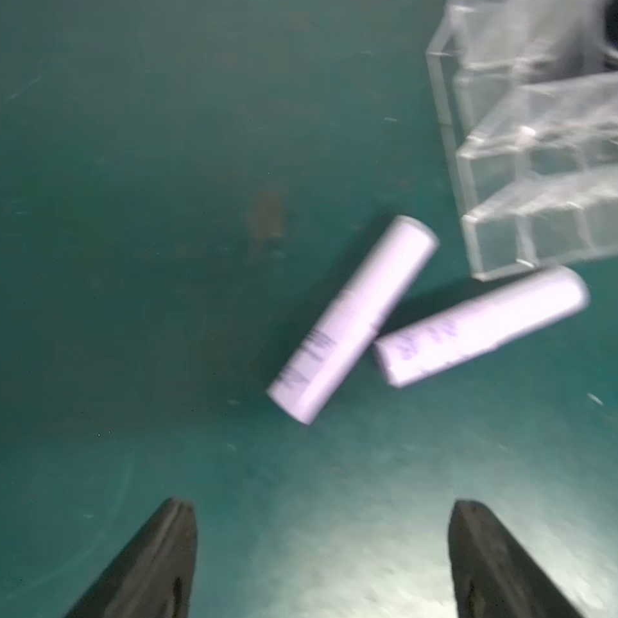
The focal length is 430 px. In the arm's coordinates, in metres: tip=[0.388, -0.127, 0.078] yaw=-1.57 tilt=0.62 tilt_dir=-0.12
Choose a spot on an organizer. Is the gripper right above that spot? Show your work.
Organizer: pixel (593, 201)
Going straight down, the gripper lands at: (307, 453)
Offset right in the picture ≈ 0.119 m
Offset up in the picture ≈ 0.092 m
Picture right, in the arm's axes = (cos(yaw), sin(yaw)) = (cos(-1.57), sin(-1.57)) = (0.001, -1.000)
Picture up, in the arm's axes = (-sin(yaw), cos(yaw)) = (1.000, 0.001)
Move = offset right × picture right + offset up × picture up = 0.119 × (0.001, -1.000) + 0.092 × (1.000, 0.001) = (0.092, -0.119) m
Goal = tip + move = (0.388, -0.127) + (0.092, -0.119) = (0.480, -0.246) m
Distance to move = √(0.092² + (-0.119)²) = 0.150 m
Lined up (within 0.02 m)? 0.150 ≥ 0.02, so no
